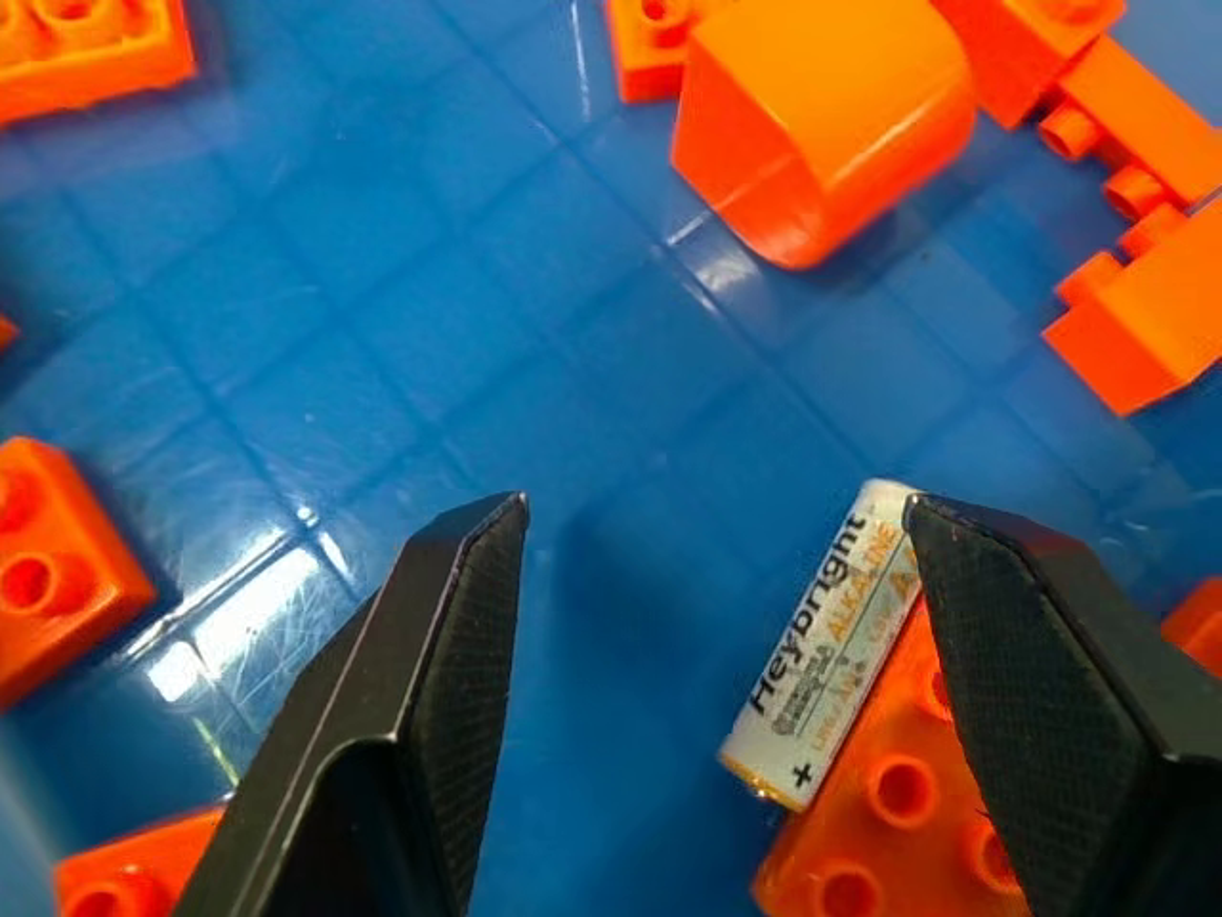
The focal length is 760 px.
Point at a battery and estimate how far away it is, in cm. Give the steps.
Pixel: (820, 669)
Endpoints: (790, 617), (883, 666)
Size in pixels = √((883 - 790)² + (666 - 617)²) = 105 px
Physical size ≈ 1.4 cm
Distance = focal length × physical size / size in pixels = 760 × 1.4 / 105 = 10.1 cm
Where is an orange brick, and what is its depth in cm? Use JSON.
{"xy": [871, 839], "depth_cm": 9.7}
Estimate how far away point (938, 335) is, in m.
0.131
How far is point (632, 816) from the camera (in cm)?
10.9
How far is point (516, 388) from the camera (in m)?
0.126
